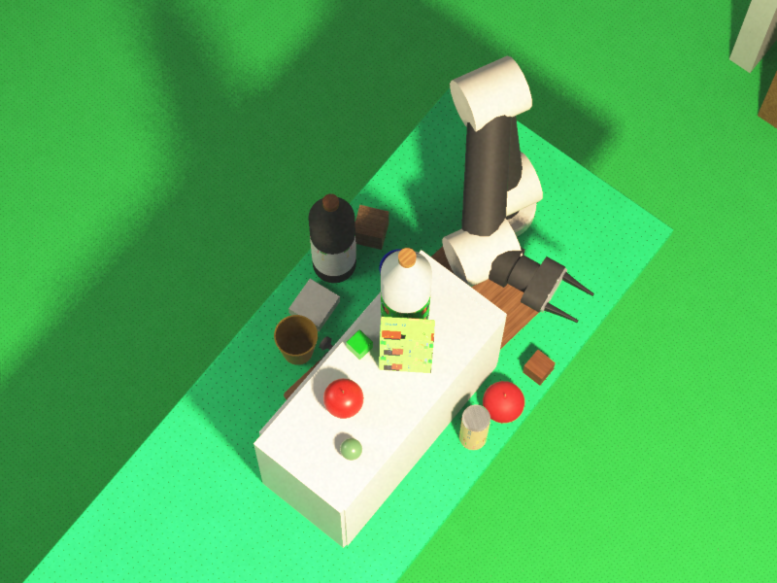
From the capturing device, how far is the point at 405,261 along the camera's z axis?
3.07 meters

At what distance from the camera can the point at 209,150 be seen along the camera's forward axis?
4457 millimetres

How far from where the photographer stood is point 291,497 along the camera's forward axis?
3437mm

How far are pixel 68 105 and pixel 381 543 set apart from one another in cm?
156.9

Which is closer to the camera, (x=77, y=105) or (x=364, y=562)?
(x=364, y=562)

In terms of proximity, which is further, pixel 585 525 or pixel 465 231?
pixel 585 525

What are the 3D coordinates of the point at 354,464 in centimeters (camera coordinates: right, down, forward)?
(-5.9, 30.7, 326.4)

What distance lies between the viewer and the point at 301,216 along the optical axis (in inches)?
173.11

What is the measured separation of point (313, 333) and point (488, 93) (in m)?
0.59

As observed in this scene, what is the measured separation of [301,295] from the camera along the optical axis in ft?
11.95

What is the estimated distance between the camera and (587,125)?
4485 mm

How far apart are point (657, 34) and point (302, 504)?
1.75m

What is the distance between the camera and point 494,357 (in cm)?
353.6

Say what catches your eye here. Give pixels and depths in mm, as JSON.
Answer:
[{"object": "bottle", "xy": [406, 285], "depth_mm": 3110}, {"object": "box", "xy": [315, 303], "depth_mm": 3636}]

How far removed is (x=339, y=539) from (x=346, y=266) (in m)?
0.54

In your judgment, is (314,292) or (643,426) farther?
(643,426)

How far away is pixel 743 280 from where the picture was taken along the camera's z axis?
4.34m

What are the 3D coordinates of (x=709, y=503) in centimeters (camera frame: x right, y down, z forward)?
(72.4, 47.9, 415.4)
